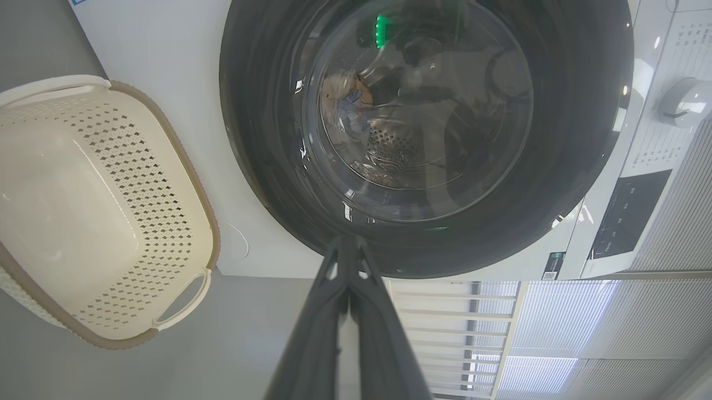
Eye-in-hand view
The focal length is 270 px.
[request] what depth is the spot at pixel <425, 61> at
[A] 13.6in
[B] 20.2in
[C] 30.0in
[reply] [A]
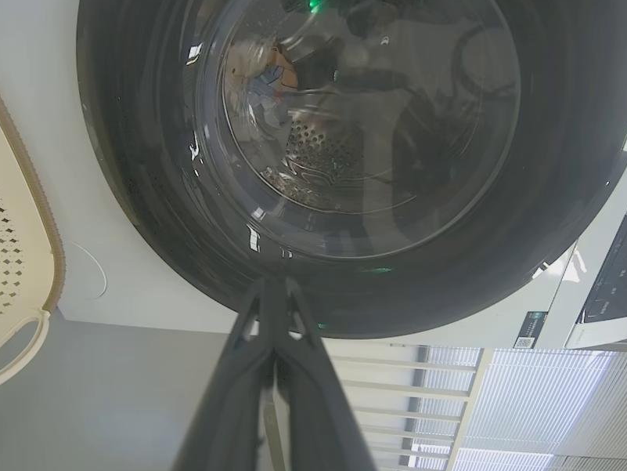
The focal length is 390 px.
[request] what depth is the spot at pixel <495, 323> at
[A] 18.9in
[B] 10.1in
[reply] [A]
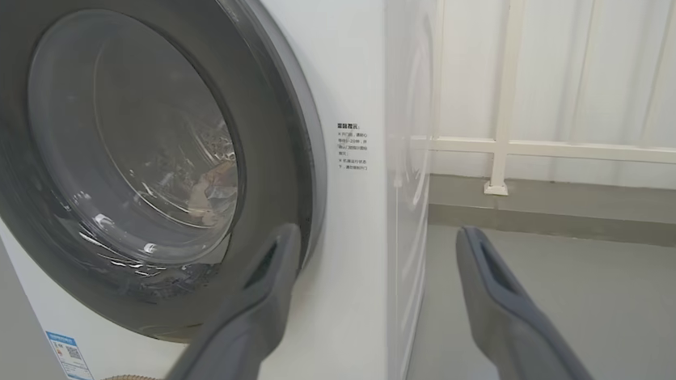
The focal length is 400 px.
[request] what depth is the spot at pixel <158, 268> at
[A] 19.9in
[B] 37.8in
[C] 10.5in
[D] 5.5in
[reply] [A]
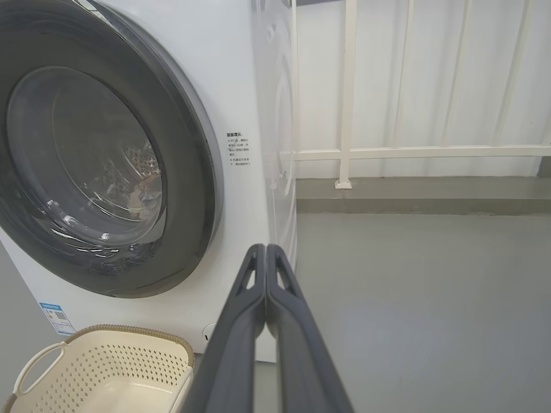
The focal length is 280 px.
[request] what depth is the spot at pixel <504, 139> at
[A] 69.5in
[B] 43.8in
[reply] [B]
